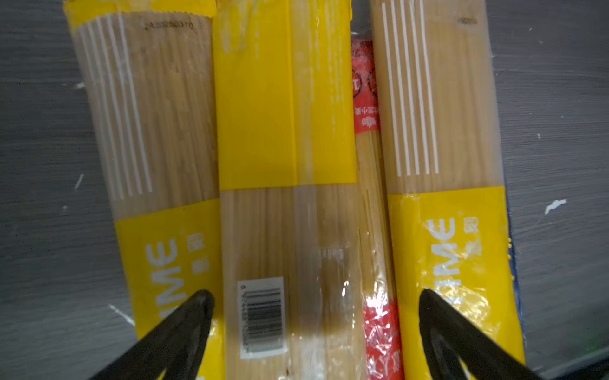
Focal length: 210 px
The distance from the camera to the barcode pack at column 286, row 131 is 112 mm.
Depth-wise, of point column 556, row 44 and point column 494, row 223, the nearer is point column 494, row 223.
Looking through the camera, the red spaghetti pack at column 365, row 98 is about 135 mm away.
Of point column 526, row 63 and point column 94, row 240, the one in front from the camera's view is point column 94, row 240.
